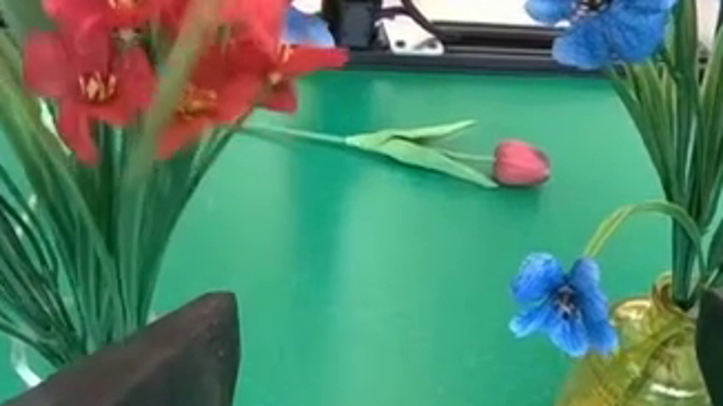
By how much, and which way, is the small yellow vase @ column 628, row 402 off to the side of the gripper?
Right by 9.4 centimetres
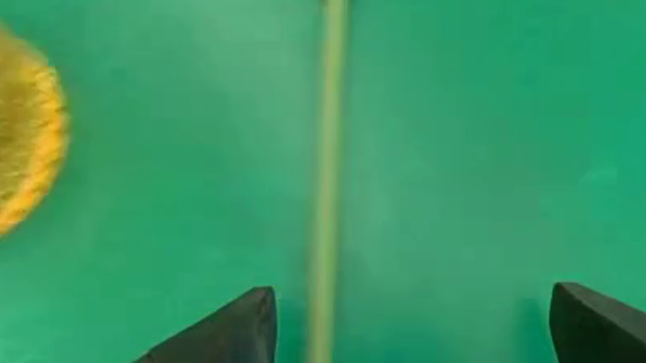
By how much, and which way, is the pale stem @ column 322, row 244 off to the side of the gripper?
Left by 1.9 centimetres
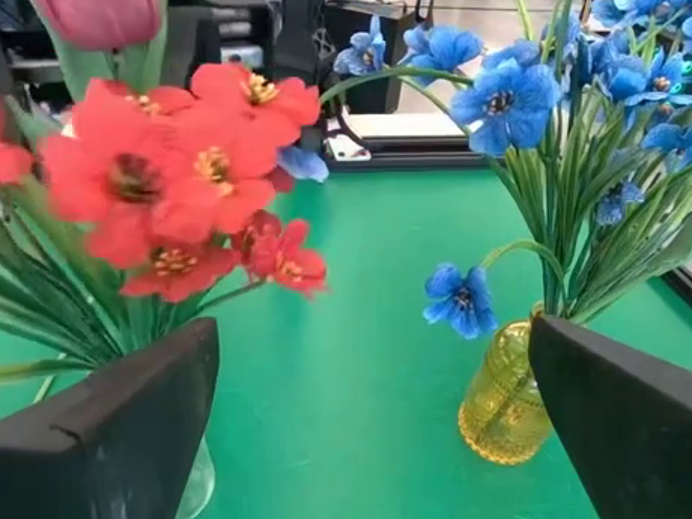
By how much, and which way, is the yellow vase @ column 504, row 391 off to the side of the gripper?
Right by 10.8 centimetres
